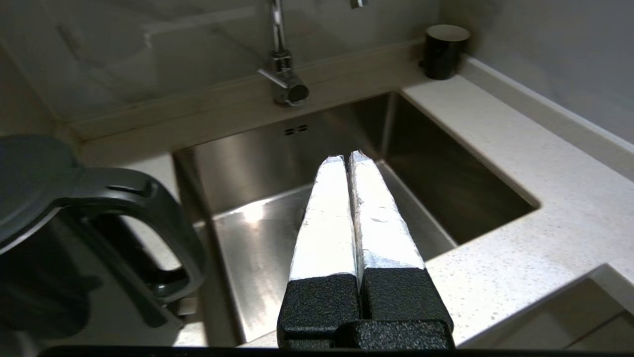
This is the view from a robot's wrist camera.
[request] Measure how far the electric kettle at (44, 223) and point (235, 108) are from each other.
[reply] approx 511 mm
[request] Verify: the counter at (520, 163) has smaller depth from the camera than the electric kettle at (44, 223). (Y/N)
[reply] N
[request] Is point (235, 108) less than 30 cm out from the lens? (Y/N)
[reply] N
